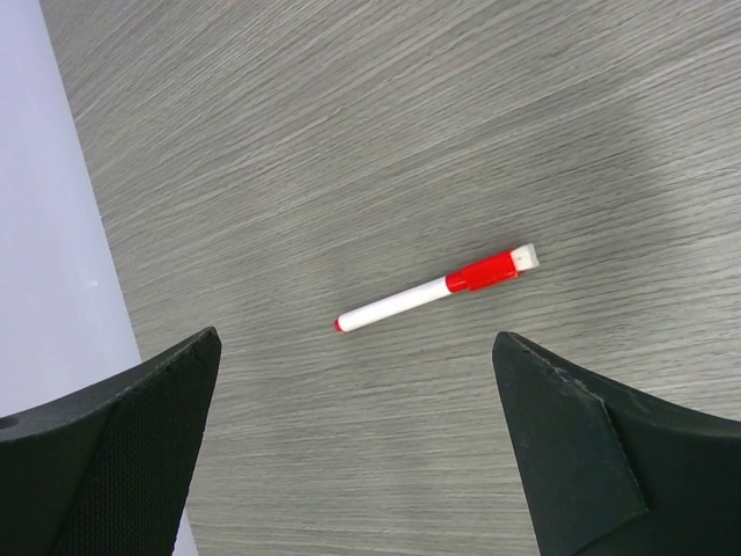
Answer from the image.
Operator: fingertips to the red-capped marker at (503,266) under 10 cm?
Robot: Yes.
